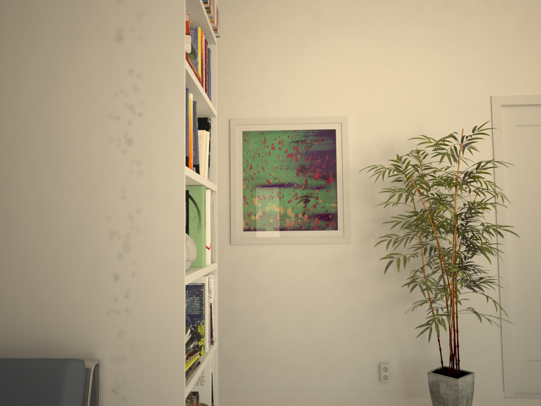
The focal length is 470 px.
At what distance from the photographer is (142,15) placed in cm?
155

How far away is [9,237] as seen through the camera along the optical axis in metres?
1.52

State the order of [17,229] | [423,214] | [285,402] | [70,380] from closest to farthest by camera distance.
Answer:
[70,380]
[17,229]
[423,214]
[285,402]

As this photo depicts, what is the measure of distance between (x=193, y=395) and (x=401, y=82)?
8.11 feet

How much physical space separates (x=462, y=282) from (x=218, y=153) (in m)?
1.76

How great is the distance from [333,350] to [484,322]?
1.03 meters

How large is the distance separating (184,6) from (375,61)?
2044 mm

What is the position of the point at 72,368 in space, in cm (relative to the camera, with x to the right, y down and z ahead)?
(-54, 46, 128)

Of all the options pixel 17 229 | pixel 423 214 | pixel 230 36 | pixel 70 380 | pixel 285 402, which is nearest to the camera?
pixel 70 380

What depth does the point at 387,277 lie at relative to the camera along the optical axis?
318 centimetres

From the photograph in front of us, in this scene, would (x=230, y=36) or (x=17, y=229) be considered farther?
(x=230, y=36)

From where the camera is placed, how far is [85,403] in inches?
53.3

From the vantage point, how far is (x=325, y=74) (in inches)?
130

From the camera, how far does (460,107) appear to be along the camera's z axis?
324 centimetres

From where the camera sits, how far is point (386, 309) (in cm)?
317

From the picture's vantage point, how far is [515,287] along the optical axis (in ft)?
10.4

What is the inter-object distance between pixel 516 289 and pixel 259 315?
1758 millimetres

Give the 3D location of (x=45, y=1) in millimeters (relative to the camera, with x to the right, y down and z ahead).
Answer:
(-752, -661, 1567)

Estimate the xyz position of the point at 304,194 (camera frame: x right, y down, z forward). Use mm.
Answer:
(231, -36, 3230)

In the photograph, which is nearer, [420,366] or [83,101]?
[83,101]

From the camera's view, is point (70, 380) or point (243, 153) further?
point (243, 153)

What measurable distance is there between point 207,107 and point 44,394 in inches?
49.6

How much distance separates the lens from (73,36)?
5.10 feet
